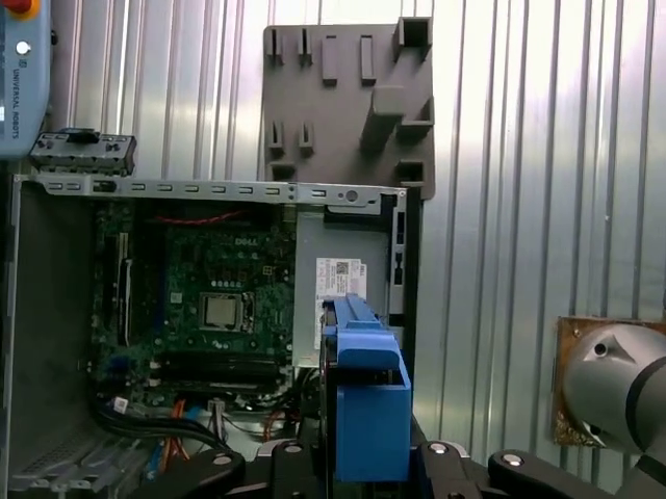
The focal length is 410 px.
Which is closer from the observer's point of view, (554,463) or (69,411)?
(69,411)

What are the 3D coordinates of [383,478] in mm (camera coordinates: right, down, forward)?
(14, 61, 111)

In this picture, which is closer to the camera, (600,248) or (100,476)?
(100,476)

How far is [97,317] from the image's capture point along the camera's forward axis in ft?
1.59

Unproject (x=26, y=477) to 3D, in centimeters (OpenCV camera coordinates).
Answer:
(-26.8, 19.5, 35.6)

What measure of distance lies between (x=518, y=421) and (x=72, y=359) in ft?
1.74

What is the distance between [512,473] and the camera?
0.327ft

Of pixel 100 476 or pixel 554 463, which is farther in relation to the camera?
pixel 554 463

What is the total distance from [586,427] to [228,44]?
63.0cm

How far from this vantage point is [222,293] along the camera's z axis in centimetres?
48.2

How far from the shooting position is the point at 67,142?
37.7 cm

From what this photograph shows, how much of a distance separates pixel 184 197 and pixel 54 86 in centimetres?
32.7

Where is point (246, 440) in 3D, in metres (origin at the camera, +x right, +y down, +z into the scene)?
(-0.103, 0.219, 0.482)

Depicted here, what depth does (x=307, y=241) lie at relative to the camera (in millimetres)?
349

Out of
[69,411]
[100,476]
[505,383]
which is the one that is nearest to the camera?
[100,476]

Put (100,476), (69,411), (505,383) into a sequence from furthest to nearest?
(505,383) → (69,411) → (100,476)

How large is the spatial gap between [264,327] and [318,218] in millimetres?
195

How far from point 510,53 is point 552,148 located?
0.427 feet

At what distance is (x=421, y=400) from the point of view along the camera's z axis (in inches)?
19.93

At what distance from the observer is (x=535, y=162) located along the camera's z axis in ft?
1.68

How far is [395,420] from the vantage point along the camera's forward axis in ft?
0.37

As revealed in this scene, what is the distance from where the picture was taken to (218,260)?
0.49 m

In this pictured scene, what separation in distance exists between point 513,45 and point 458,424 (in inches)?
18.89
